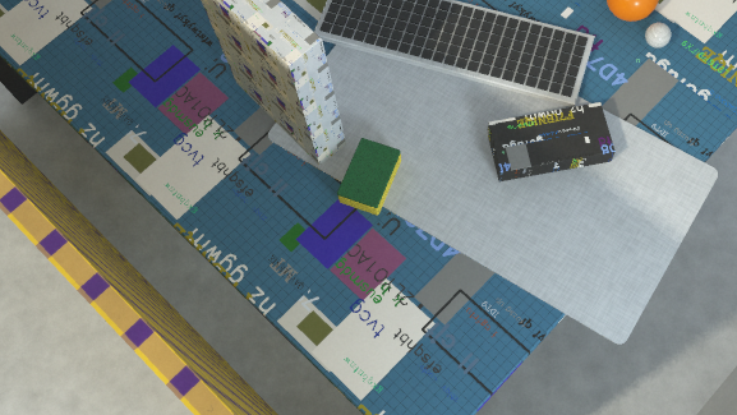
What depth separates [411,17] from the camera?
1.43 metres

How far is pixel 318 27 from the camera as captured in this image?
1.44 metres

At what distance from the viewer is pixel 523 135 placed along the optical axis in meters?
1.32

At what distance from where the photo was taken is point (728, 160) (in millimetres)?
2197

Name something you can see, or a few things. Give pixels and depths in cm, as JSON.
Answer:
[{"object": "keyboard", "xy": [456, 38], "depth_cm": 141.0}, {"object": "box", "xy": [549, 142], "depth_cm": 131.0}, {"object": "sponge", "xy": [369, 176], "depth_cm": 131.3}]

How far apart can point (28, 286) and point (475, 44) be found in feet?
4.47

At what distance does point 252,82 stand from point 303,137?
0.11 meters

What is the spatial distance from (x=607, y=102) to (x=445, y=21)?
0.29m

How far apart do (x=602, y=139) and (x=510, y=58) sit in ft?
0.66

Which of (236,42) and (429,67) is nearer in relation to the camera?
(236,42)

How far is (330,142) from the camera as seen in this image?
132.8cm

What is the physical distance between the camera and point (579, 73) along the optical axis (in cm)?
137.5

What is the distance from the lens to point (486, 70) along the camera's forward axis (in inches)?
54.53

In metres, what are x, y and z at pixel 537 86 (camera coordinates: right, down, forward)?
(0.263, -0.190, 1.372)

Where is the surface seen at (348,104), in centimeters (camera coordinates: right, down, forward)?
(-3.2, -16.3, 140.1)

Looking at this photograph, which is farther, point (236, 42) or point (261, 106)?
point (261, 106)

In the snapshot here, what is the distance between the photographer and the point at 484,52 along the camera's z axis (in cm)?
140.1
